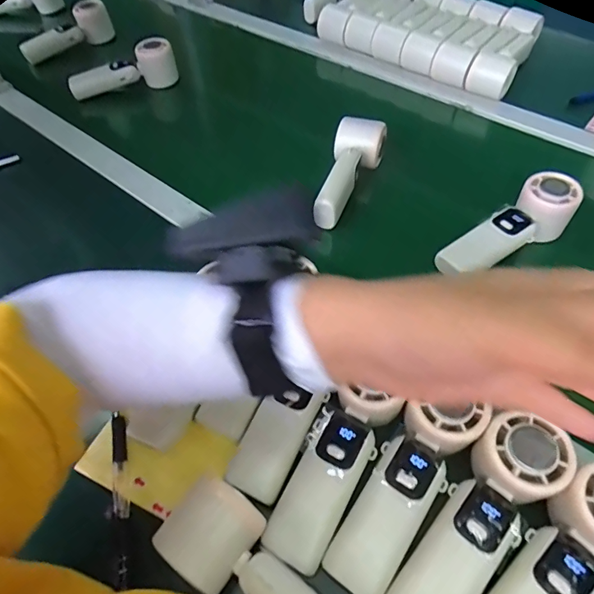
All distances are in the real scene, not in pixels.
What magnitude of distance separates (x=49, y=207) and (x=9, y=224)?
75 mm

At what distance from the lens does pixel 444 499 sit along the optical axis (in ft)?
0.993

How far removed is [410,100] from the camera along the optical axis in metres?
0.729

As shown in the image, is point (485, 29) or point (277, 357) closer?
point (277, 357)

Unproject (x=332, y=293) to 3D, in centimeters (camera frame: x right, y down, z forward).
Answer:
(1.6, -0.1, 19.7)

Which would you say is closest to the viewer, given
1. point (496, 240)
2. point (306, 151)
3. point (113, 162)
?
point (496, 240)

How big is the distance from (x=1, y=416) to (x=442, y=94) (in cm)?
70.7

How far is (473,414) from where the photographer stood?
30.6 cm

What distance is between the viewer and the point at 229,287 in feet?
0.686

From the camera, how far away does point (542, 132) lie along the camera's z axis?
24.53 inches

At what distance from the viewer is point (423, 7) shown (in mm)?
759

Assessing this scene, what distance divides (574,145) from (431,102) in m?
0.221

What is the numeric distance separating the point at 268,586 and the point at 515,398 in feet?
0.590

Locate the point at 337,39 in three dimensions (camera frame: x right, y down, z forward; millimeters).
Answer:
(68, -430, 731)

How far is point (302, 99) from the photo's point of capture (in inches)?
51.27

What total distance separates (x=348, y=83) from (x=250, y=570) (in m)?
0.749

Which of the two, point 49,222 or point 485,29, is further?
point 49,222

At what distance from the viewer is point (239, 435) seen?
1.102 ft

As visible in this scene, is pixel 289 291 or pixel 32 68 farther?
pixel 32 68

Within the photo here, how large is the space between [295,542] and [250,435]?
0.267 ft

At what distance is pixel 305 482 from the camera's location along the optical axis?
310mm

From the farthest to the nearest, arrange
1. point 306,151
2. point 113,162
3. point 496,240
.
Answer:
point 306,151, point 113,162, point 496,240

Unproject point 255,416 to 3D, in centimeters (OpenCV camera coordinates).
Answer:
(-3.3, 9.3, 34.0)
